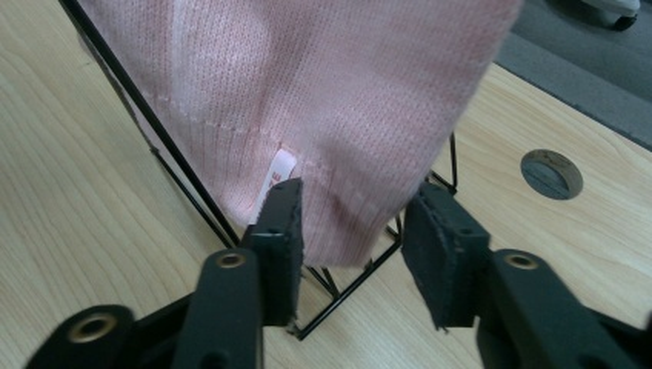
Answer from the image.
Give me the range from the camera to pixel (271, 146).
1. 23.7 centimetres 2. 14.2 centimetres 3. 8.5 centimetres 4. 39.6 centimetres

2.

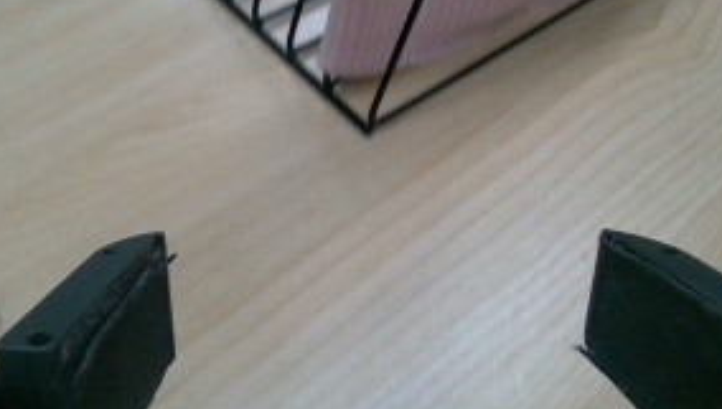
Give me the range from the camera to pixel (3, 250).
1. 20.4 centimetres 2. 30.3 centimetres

1.

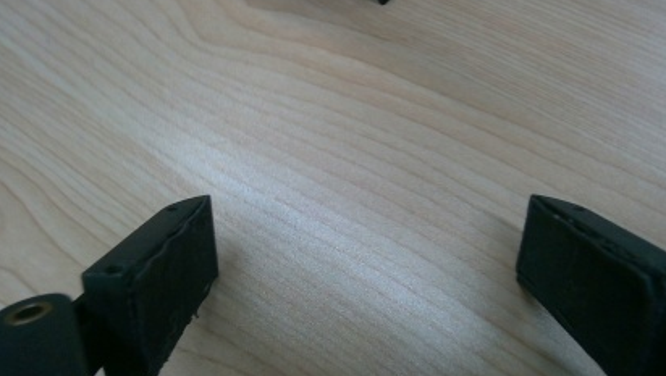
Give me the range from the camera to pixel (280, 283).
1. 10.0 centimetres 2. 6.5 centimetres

1.

